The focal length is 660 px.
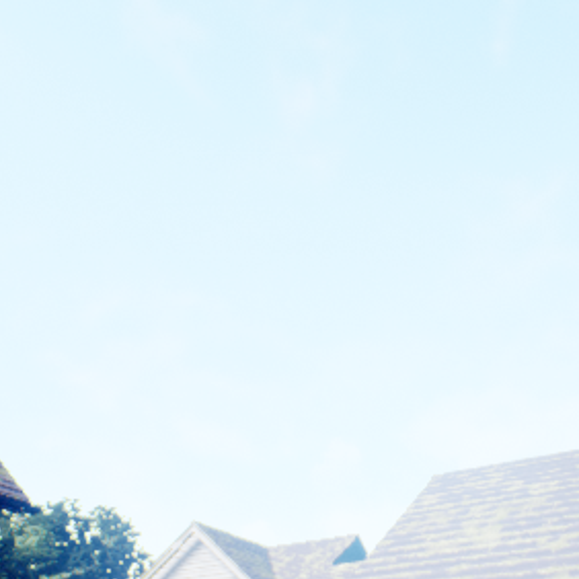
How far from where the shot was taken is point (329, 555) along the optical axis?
1163 inches

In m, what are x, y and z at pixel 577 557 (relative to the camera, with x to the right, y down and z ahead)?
(3.96, 3.69, 8.02)

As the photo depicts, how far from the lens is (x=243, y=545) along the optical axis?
3139 cm

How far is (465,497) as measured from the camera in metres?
12.0

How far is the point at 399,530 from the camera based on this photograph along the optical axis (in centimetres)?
1146

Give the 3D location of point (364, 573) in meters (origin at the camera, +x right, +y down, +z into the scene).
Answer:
(1.20, 4.68, 10.05)

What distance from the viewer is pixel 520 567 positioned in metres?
8.33

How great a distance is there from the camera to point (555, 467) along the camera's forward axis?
11963 mm

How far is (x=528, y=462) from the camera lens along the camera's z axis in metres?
12.8

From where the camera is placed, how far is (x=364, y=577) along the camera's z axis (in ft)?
32.5

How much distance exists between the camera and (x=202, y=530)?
2974 centimetres

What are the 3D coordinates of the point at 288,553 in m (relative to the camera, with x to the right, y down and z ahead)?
(-0.06, 13.42, 31.81)
